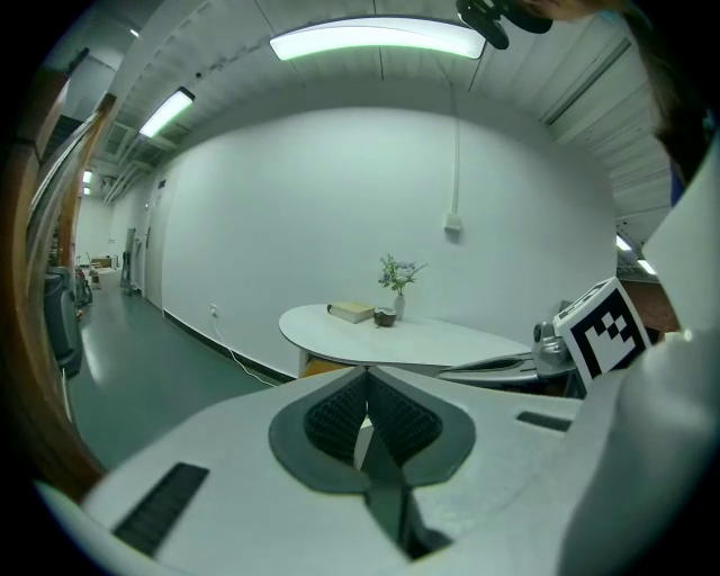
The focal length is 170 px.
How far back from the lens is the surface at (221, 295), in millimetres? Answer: 1168
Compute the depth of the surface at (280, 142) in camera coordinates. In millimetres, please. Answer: 1010
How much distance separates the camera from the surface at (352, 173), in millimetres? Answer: 967
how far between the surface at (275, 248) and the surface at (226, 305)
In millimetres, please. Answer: 670
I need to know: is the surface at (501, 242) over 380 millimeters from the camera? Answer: Yes.
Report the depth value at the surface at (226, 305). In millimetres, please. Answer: 1167
